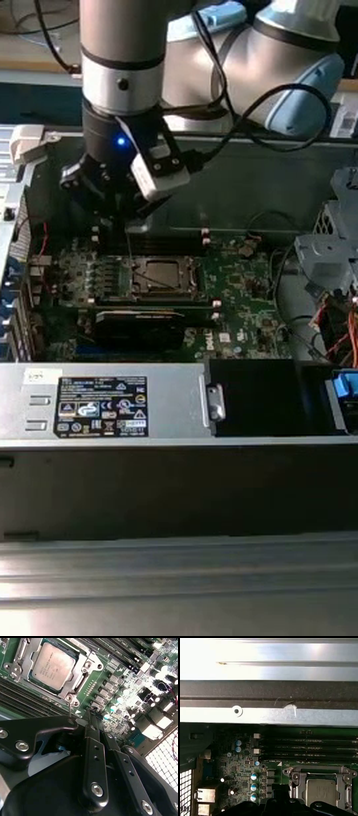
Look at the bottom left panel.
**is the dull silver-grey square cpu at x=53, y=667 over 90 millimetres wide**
No.

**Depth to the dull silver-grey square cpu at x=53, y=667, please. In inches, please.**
~6.6 inches.

